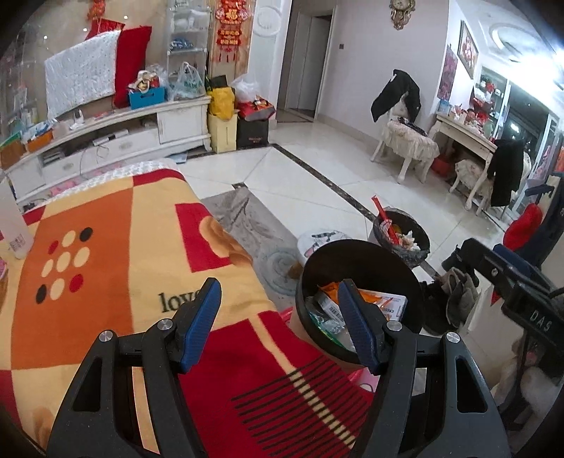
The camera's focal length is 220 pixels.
> is pixel (x=324, y=361) nearer to camera compared to pixel (x=235, y=186)
Answer in JSON.
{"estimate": true}
> In terms of distance from the camera, by what margin does pixel (x=286, y=79) exceed pixel (x=338, y=145)? In inches, please. Answer in JSON.
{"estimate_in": 36.4}
> I want to know how far the patterned blanket located at (x=106, y=254) is from the camera. In inches, please. Answer in JSON.
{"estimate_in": 9.3}
